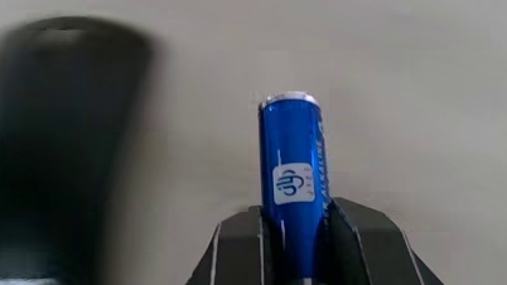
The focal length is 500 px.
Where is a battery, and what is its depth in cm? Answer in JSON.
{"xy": [291, 131], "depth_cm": 9.7}
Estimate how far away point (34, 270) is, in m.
0.132
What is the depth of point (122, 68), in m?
0.152
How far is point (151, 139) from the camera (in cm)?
14.6
